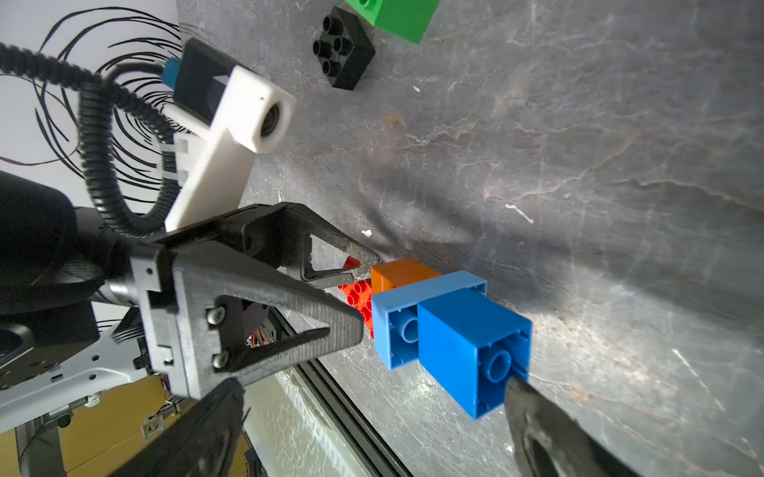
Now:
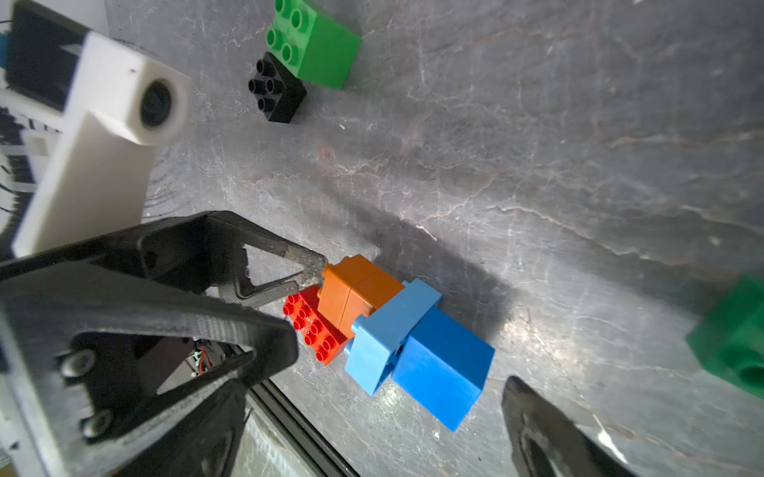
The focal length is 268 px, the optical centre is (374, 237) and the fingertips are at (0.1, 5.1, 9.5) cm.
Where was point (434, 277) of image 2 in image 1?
[525, 268]
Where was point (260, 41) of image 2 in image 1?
[325, 0]
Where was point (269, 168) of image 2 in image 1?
[328, 142]
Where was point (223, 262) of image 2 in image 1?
[294, 248]
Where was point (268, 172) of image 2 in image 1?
[327, 146]
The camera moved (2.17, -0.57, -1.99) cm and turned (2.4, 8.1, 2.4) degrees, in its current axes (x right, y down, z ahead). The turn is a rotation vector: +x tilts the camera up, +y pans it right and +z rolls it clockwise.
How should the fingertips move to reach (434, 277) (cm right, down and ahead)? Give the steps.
Match in image 1: (525, 268)
Lens distortion: small
Without the rotation = (525, 268) rotated by (-2.4, -8.1, -2.4) degrees = (480, 272)
Shift in x = 480 - 434 = 46 px
Pixels from centre = 480 - 374 = 106 px
Depth = (focal length * move right - pixels from centre * move ahead) / shift = (268 * 2.17 - 106 * (-1.99)) / 46 = (581.56 - (-210.94)) / 46 = 792.5 / 46 = 17.2 cm
Right of the camera ≈ 3.9 cm
Down from the camera ≈ 2.4 cm
Offset = (right, down, depth) - fingertips = (3.9, 2.4, 17.2) - (0.1, 5.1, 9.5) = (3.8, -2.7, 7.7) cm
If I closed now, would that point be between the fingertips? no
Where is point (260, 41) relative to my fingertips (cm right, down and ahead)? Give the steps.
Match in image 1: (325, 0)
Lens distortion: small
Without the rotation = (325, 0) rotated by (-2.4, -8.1, -2.4) degrees = (277, 14)
Shift in y = 14 - 41 = -27 px
Pixels from centre = 14 - 237 = -223 px
Depth = (focal length * move down - pixels from centre * move ahead) / shift = (268 * (-0.57) - (-223) * (-1.99)) / (-27) = (-152.76 - 443.77) / (-27) = -596.53 / (-27) = 22.1 cm
Right of the camera ≈ -9.4 cm
Down from the camera ≈ -15.1 cm
Offset = (right, down, depth) - fingertips = (-9.4, -15.1, 22.1) - (0.1, 5.1, 9.5) = (-9.5, -20.2, 12.6) cm
If I closed now, would that point be between the fingertips? no
